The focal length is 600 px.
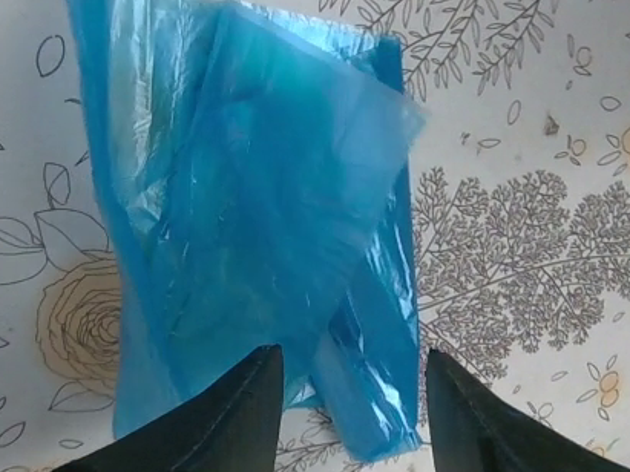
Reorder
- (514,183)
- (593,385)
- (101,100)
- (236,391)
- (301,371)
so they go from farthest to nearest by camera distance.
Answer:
1. (593,385)
2. (514,183)
3. (301,371)
4. (101,100)
5. (236,391)

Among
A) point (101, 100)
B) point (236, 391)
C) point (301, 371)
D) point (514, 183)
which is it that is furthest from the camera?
point (514, 183)

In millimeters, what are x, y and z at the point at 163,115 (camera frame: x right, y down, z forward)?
(-35, -28, 146)

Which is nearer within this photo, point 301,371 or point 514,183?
point 301,371

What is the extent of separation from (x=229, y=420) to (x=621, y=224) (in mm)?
176

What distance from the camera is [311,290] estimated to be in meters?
0.154

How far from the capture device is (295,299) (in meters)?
0.154

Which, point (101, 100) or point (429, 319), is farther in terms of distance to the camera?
point (429, 319)

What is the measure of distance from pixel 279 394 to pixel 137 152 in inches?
2.61

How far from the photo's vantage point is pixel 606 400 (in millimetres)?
232

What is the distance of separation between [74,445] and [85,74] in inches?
3.89

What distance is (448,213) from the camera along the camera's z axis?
0.617 feet

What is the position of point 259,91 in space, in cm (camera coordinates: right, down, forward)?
(-1.3, -3.4, 14.5)

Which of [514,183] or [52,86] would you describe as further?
[514,183]

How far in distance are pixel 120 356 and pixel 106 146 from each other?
57 millimetres

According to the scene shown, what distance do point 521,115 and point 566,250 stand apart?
0.052 metres

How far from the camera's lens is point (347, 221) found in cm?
15.2

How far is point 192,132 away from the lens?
0.484 feet

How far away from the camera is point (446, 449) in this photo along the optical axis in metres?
0.107

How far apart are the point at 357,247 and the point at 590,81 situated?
0.102m

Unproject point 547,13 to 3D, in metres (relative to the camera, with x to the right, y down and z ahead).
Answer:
(0.071, -0.067, 0.183)

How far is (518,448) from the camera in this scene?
0.265 ft

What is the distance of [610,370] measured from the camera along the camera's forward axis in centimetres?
22.9
